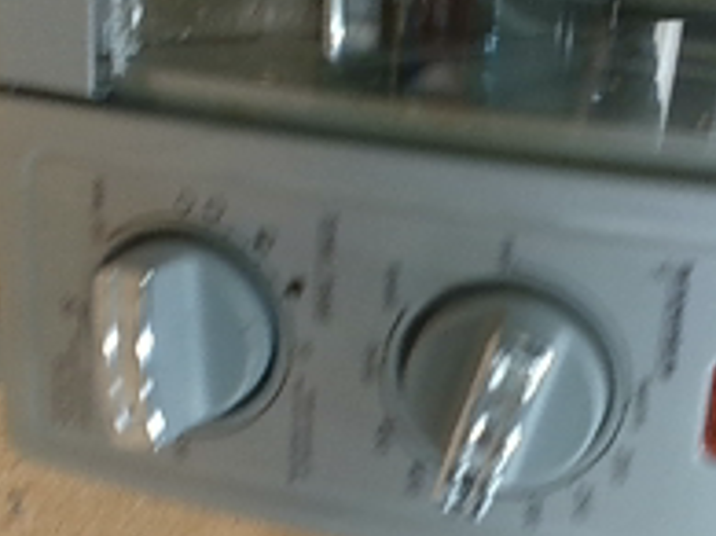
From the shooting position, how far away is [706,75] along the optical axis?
0.186 m

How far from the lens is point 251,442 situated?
21.3cm

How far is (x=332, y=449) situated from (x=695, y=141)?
3.35 inches

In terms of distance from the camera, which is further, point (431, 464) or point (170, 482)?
point (170, 482)

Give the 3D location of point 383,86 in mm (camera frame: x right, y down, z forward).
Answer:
(5, -32, 198)

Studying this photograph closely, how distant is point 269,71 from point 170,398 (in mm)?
61

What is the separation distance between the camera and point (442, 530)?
0.205 m

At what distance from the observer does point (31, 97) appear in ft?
0.711

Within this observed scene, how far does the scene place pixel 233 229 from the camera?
8.04 inches

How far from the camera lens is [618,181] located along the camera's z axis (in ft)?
0.604

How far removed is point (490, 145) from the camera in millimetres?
191

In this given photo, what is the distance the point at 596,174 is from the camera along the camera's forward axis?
7.29 inches

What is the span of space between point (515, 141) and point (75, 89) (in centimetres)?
8.2

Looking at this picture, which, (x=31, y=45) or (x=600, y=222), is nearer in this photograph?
(x=600, y=222)

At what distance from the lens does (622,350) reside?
189mm

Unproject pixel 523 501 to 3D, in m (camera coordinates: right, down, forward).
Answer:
(0.030, 0.042, 0.200)

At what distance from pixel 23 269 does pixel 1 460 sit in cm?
14.7

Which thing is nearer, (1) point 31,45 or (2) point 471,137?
(2) point 471,137

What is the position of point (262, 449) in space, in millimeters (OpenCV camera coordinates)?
(-18, 34, 213)

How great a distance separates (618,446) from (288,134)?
80 millimetres

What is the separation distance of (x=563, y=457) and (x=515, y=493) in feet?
0.049
